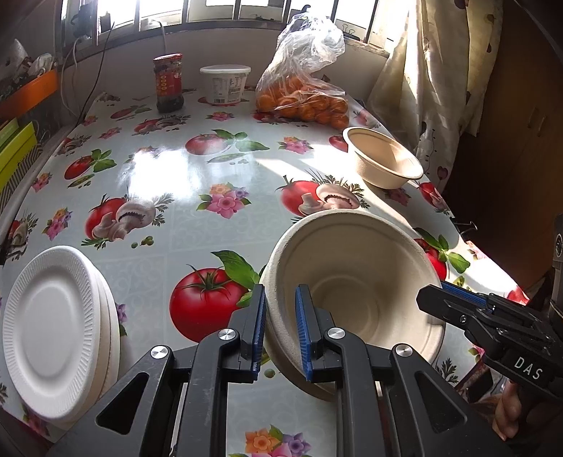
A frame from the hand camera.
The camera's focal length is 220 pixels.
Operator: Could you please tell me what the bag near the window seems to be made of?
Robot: The bag seems to be made of thin, clear plastic.
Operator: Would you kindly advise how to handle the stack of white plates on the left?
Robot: Grip gently by the rims
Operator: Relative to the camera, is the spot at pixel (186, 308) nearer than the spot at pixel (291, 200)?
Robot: yep
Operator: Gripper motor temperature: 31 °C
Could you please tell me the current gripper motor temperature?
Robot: 31 °C
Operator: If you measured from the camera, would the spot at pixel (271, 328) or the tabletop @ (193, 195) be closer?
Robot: the spot at pixel (271, 328)
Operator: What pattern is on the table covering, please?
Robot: Tomatoes, mushrooms and flowers
